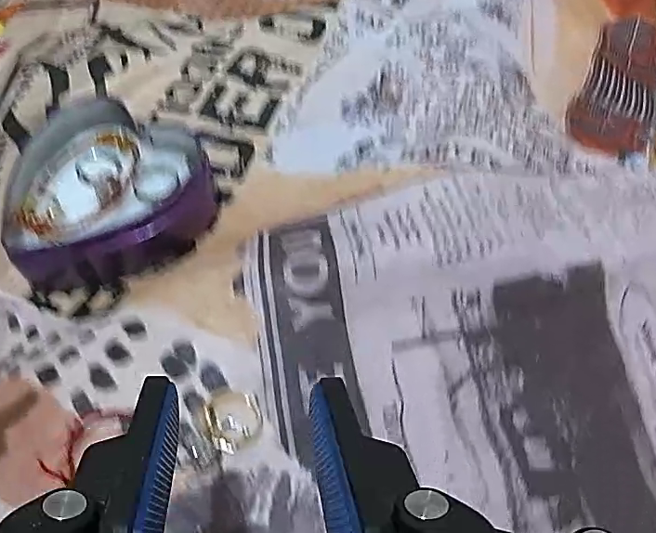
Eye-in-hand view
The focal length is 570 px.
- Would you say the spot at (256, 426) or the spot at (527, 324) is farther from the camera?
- the spot at (527, 324)
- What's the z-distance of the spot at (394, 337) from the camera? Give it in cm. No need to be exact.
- about 20cm
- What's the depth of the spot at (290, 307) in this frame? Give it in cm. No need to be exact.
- about 20cm
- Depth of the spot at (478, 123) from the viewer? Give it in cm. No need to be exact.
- about 26cm
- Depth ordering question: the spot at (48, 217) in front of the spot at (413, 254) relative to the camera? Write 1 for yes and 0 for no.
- 0
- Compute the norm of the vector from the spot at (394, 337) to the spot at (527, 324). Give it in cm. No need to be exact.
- about 5cm
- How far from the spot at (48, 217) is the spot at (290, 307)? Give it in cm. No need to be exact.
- about 13cm
